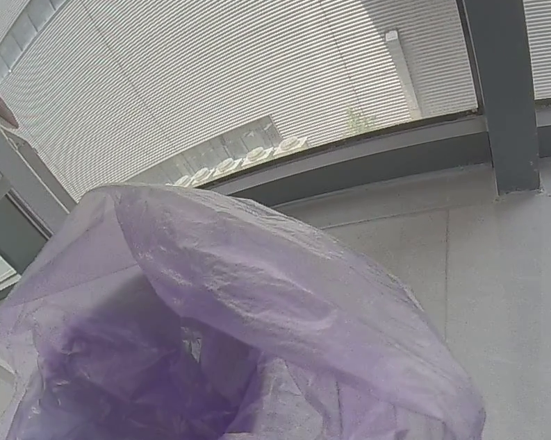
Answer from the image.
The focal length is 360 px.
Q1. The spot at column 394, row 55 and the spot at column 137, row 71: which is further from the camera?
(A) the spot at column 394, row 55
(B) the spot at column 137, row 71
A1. B

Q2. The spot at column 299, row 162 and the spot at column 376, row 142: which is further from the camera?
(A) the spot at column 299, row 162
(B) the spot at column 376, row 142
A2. A

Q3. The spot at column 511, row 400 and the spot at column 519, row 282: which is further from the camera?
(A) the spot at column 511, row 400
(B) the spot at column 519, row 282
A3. B

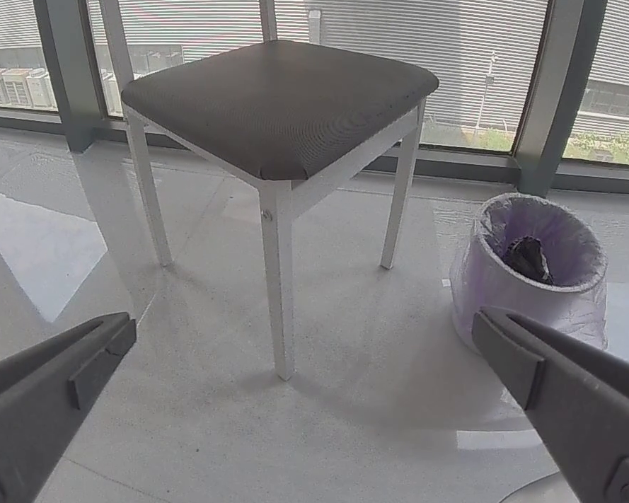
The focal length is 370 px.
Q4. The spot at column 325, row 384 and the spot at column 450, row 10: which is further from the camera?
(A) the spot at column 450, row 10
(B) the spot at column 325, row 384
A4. A

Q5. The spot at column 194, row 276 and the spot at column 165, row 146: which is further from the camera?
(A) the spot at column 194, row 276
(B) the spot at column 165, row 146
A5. B

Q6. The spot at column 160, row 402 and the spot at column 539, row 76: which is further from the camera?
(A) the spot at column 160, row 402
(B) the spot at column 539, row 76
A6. B

